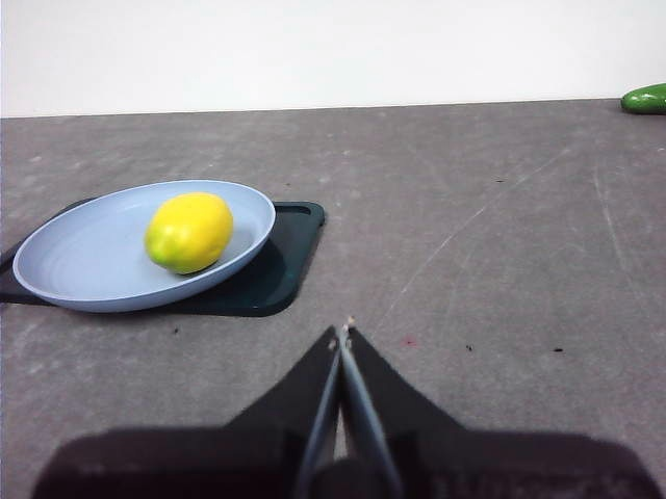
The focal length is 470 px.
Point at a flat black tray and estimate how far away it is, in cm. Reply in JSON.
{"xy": [282, 261], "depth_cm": 38.3}
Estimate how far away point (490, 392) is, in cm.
26.6
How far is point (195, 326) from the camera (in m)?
0.330
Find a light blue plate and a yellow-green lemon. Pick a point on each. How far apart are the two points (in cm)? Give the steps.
Light blue plate: pixel (73, 261), depth ~ 39.0 cm
Yellow-green lemon: pixel (188, 232), depth ~ 33.9 cm
Gap across the image ~ 11.4 cm
Depth gap = 39.0 - 33.9 = 5.1 cm
Total distance = sqrt(gap across the image**2 + depth gap**2) = sqrt(11.4**2 + 5.1**2) = 12.5 cm
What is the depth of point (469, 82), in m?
0.722
